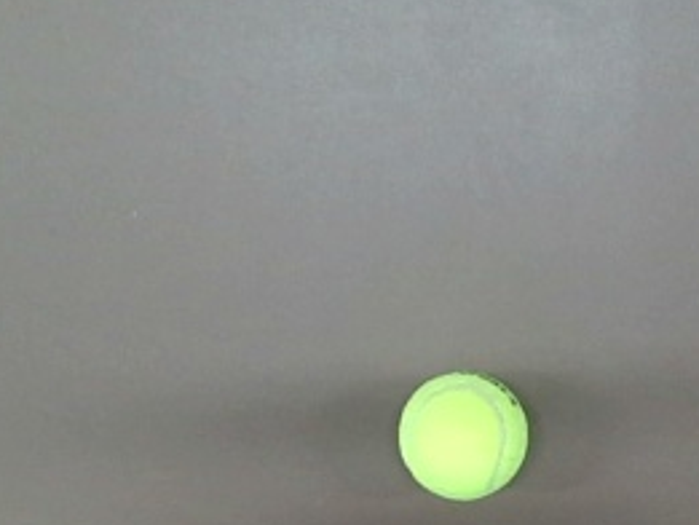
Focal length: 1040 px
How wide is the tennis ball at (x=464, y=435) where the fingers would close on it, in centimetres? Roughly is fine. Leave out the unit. 6
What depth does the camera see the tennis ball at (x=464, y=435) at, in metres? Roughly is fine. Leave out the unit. 0.49
